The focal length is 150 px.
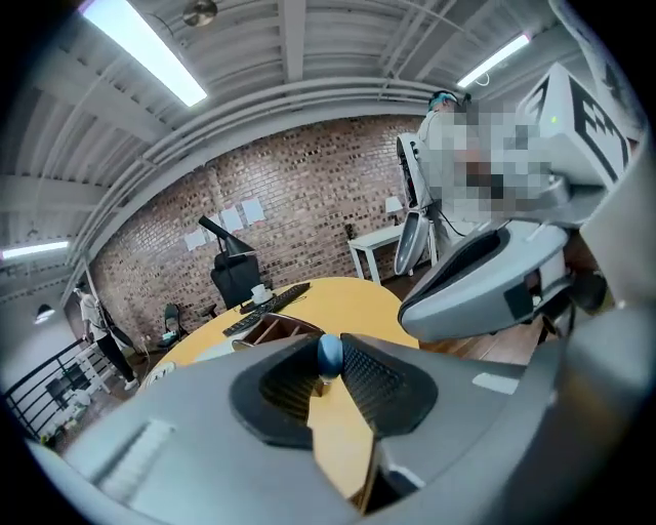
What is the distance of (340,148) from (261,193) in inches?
45.76

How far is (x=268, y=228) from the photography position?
5.864 feet

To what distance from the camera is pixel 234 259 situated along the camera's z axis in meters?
1.47

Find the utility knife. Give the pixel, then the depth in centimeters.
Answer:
(329, 355), 10.2 centimeters

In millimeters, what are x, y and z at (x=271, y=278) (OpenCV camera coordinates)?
(-726, 225, 1893)

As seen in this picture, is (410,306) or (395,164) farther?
(395,164)

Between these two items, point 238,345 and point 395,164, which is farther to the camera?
point 395,164

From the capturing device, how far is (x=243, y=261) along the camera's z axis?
1.51m

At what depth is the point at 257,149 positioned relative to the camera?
5.249 ft

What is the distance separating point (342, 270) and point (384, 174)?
1427mm

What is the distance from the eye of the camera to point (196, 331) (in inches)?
25.22

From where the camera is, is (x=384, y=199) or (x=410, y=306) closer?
(x=410, y=306)

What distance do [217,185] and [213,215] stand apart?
398 mm

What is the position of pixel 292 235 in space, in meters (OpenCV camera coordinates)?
(-0.434, -0.311, 1.845)

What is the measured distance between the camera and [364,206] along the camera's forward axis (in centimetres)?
191.0

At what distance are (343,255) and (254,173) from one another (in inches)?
60.30

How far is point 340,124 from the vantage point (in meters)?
1.69

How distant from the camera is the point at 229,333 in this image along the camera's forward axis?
0.49 m
